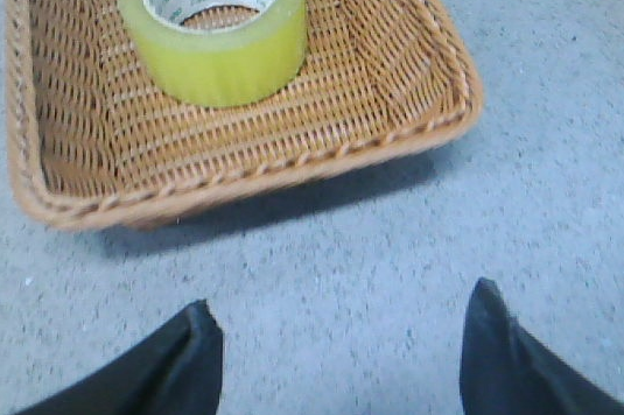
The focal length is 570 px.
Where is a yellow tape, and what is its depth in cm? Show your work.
Location: (233, 65)
Edges: (131, 35), (306, 35)
Size in the image = 306 - 131 = 175 px
Actual size ≈ 10.3 cm
Distance = focal length × actual size / size in the image = 570 × 10.3 / 175 = 33.5 cm
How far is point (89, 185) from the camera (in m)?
0.310
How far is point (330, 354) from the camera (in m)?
0.300
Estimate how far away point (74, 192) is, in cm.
29.2
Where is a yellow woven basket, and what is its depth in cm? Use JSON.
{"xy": [107, 150], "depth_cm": 34.4}
